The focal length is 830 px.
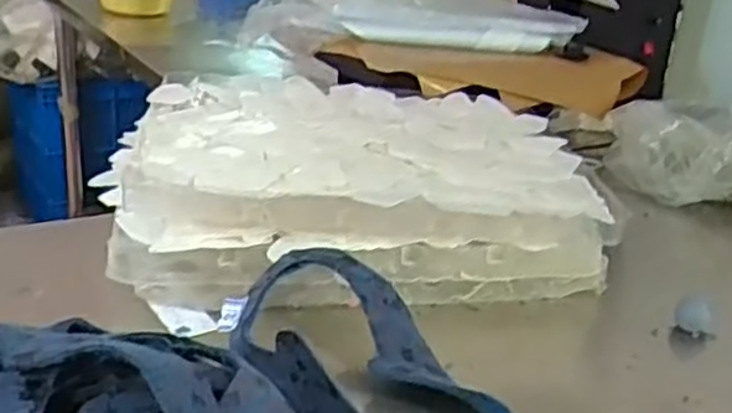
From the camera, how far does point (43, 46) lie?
8.364ft

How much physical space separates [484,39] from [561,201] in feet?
1.980

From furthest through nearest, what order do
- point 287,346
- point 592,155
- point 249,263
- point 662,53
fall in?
point 662,53 > point 592,155 > point 249,263 > point 287,346

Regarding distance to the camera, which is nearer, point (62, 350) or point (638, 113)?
point (62, 350)

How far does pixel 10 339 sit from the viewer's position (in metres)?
0.486

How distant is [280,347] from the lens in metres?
0.600

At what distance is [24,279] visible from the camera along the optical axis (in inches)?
29.77

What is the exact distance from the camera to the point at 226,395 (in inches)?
18.22

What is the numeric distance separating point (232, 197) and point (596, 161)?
0.718m

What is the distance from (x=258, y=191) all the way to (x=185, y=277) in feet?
0.321

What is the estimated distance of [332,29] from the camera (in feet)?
4.184

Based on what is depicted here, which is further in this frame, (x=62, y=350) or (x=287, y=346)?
(x=287, y=346)

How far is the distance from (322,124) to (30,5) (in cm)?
193.7

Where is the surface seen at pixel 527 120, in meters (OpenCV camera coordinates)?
(0.205, -0.109, 1.055)

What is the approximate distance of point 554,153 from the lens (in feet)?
3.139

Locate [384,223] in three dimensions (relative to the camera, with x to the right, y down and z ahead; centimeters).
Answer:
(1.7, 1.6, 75.2)

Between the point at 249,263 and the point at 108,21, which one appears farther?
the point at 108,21

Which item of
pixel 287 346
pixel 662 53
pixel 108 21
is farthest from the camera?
pixel 108 21

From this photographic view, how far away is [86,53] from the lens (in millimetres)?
2550

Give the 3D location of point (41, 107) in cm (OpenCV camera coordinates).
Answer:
(-101.1, -30.9, 265.0)

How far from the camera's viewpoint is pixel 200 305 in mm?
740

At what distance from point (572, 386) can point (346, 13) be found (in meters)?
0.790

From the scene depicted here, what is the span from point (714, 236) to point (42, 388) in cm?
96.3
